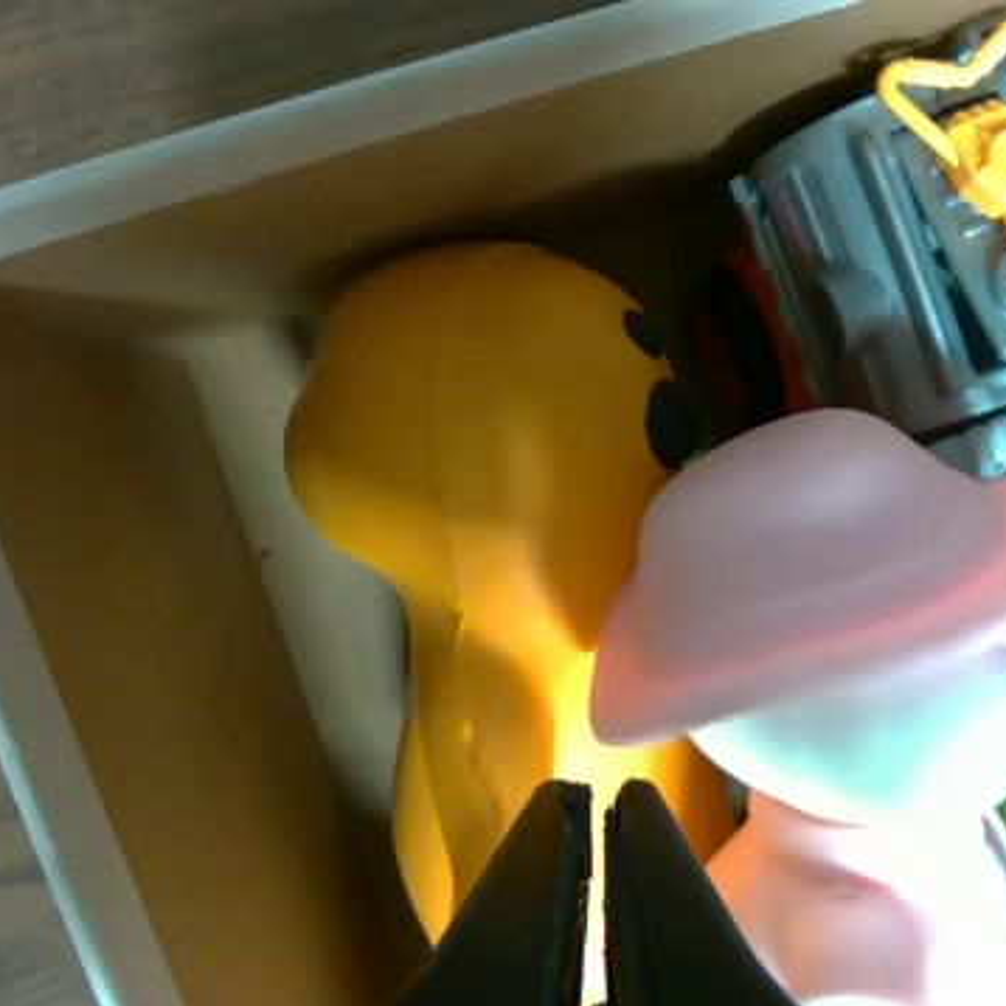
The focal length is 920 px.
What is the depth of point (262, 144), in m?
0.097
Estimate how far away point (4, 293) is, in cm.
11.1
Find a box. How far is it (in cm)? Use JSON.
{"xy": [74, 318], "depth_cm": 13.2}
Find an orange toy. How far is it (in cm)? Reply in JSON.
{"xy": [493, 403], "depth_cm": 12.7}
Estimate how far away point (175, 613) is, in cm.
14.4
